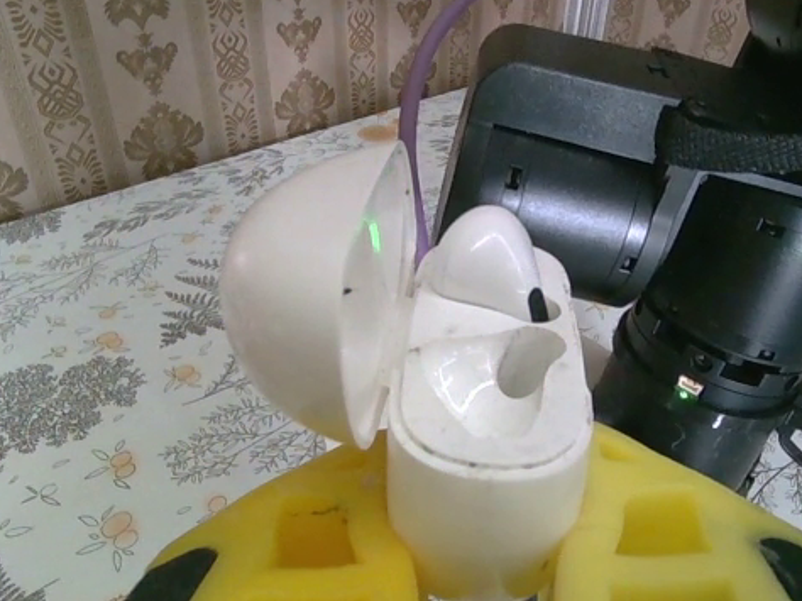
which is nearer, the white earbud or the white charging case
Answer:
Going with the white charging case.
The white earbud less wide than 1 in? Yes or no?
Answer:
Yes.
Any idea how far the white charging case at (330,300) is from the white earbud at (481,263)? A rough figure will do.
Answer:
My estimate is 1 in.
